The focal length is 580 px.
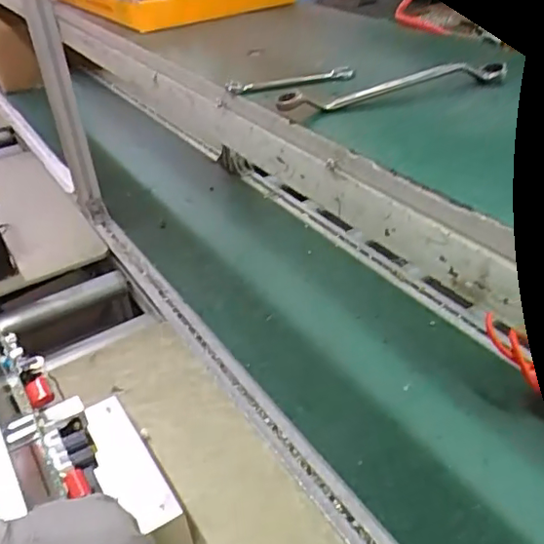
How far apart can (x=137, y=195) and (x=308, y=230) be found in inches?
17.38

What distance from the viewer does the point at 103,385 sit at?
80.5 cm

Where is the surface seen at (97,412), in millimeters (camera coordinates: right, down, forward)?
(-199, 161, 658)

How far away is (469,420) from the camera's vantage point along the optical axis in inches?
28.63

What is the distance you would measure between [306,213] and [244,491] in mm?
665

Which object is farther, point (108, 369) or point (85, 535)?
point (108, 369)

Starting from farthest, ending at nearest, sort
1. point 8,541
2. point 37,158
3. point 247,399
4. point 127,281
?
point 37,158 → point 127,281 → point 247,399 → point 8,541

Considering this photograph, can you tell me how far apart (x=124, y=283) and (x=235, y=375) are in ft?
1.163

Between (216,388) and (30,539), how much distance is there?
514 mm

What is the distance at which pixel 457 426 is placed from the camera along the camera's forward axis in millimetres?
721

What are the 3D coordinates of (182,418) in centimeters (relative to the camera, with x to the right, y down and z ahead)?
(-11.6, 19.0, 74.7)

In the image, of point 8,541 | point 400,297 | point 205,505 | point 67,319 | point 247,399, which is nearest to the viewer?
point 8,541

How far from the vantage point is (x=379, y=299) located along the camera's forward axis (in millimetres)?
952

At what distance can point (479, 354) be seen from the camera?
0.809 meters

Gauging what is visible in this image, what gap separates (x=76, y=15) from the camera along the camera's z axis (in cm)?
92.0

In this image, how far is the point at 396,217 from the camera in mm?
406

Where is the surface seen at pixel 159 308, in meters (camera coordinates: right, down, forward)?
(-0.189, 0.061, 0.966)

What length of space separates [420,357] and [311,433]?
206 millimetres

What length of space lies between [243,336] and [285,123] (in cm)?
44.4

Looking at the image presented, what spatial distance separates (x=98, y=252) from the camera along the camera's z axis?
107.6 centimetres

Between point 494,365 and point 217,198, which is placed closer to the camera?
point 494,365

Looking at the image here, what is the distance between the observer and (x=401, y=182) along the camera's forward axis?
0.399m

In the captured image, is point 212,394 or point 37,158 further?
point 37,158
